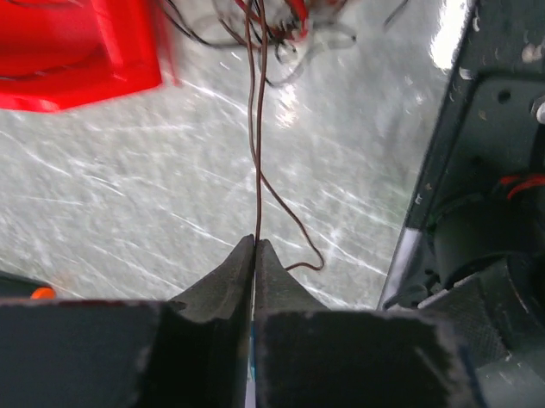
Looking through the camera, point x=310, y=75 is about 212 millimetres away.
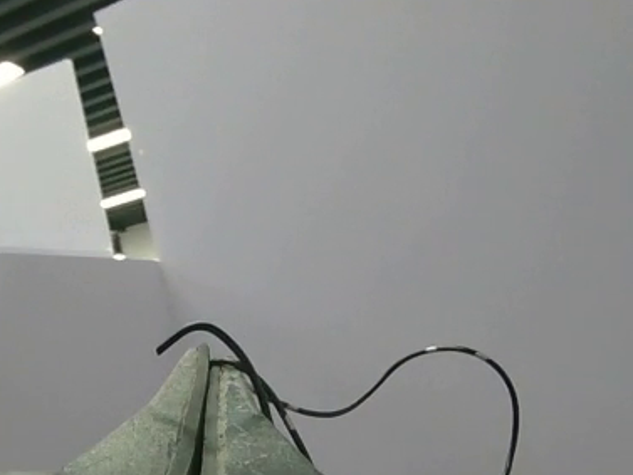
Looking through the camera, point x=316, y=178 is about 736 millimetres away.
